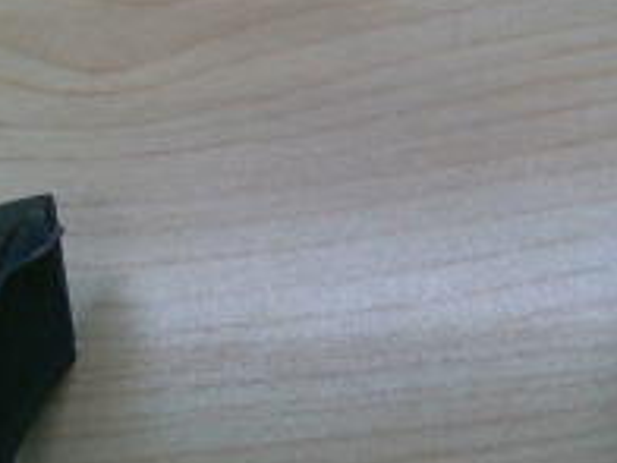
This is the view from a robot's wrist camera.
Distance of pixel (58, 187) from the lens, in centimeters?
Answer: 11.0cm
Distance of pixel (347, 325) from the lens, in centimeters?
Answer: 10.0cm
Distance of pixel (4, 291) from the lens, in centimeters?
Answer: 7.3cm
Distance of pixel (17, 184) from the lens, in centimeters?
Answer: 11.0cm
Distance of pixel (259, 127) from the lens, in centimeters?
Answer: 11.2cm
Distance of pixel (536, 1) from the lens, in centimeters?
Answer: 12.0cm
